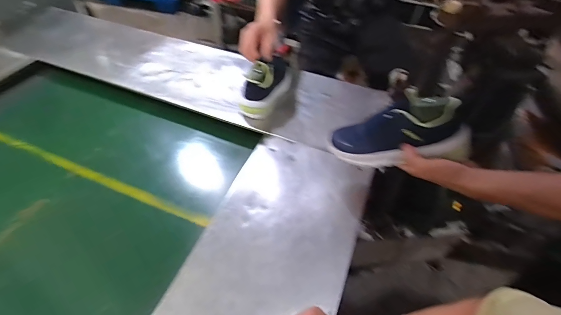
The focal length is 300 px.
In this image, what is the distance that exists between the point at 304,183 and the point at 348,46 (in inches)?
28.51

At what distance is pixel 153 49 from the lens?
949mm

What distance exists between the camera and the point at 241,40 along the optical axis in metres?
0.737

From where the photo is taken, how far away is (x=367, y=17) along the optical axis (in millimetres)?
1051

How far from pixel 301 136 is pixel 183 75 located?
1.293 feet

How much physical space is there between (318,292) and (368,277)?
730mm

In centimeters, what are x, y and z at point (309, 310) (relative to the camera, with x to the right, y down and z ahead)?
(4.1, 22.0, 43.8)

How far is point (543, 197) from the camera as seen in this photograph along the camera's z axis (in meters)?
0.379

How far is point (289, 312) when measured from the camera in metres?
0.494

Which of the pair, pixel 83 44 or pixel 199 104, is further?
pixel 83 44

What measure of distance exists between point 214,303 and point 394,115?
42.6 cm

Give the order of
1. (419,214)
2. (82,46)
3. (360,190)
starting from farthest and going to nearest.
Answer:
(82,46)
(419,214)
(360,190)

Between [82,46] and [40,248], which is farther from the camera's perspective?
[82,46]

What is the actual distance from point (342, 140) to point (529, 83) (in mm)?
328

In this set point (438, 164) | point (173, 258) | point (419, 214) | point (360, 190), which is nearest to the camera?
point (438, 164)

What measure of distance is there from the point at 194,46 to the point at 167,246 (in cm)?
59.4

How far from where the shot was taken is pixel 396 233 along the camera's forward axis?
40.10 inches

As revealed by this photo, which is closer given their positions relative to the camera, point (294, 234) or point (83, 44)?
point (294, 234)

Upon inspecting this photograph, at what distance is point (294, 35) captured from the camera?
128.3 centimetres

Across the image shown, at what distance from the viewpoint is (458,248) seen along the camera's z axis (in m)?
1.117

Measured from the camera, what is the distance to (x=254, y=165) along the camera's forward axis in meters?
0.688

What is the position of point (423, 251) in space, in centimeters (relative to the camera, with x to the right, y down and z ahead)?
(54.8, 36.1, 116.8)

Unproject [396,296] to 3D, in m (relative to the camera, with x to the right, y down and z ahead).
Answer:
(0.420, 0.506, 1.107)
